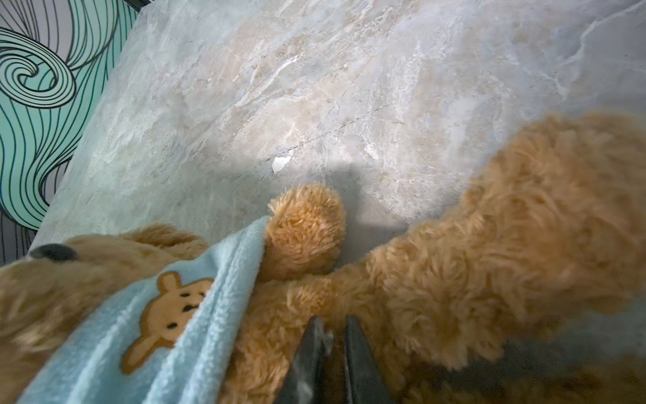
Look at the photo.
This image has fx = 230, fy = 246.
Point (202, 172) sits 0.25 m from the camera.
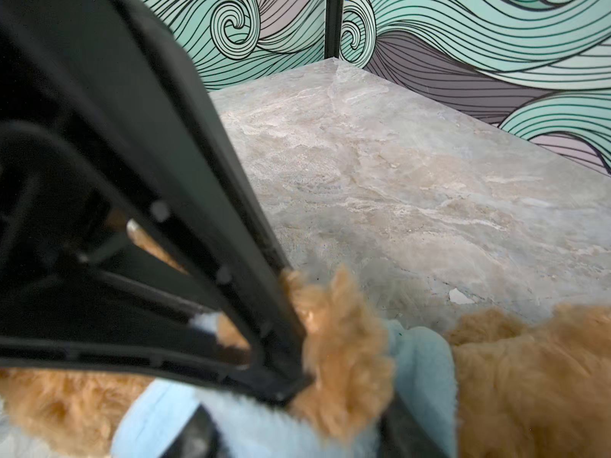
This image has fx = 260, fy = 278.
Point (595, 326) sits 0.11 m from the camera.
